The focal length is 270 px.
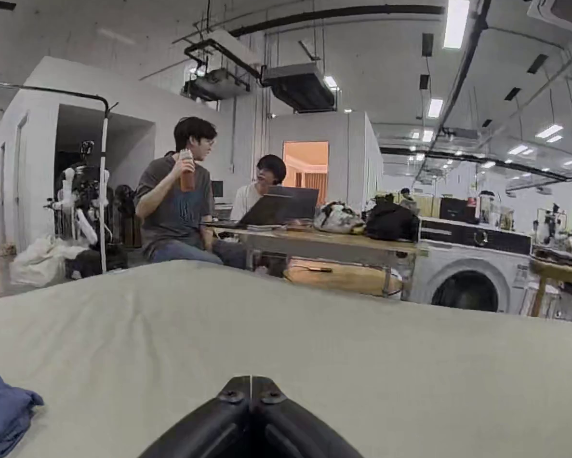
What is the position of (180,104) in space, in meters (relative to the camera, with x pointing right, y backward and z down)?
(-2.059, -5.005, -2.612)

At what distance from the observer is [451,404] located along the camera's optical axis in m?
0.331

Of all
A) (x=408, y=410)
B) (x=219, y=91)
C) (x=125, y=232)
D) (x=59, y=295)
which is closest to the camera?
(x=408, y=410)

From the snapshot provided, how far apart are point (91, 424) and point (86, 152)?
3.015 meters

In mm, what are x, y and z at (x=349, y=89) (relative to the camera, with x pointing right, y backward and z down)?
(2038, -7803, -4318)

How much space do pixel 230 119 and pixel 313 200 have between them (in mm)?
5331

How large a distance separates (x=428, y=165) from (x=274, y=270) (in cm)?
726.2

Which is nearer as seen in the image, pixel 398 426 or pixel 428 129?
pixel 398 426

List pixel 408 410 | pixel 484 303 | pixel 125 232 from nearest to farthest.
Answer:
pixel 408 410, pixel 484 303, pixel 125 232

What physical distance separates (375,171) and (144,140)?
5.770m

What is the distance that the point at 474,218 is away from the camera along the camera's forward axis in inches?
54.63

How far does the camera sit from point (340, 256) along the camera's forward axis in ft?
3.901

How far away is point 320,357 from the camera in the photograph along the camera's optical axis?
47.9cm

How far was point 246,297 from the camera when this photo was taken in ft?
2.622

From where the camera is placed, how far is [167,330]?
514 millimetres

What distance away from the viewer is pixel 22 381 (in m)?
0.237

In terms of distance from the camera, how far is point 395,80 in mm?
7279

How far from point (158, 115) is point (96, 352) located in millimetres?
5173

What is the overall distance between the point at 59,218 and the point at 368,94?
8.440 m

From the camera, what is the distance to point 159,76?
499.4cm

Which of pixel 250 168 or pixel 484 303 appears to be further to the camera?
pixel 250 168

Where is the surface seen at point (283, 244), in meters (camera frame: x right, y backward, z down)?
(-0.011, -1.356, 0.077)

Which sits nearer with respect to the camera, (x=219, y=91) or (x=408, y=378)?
(x=408, y=378)
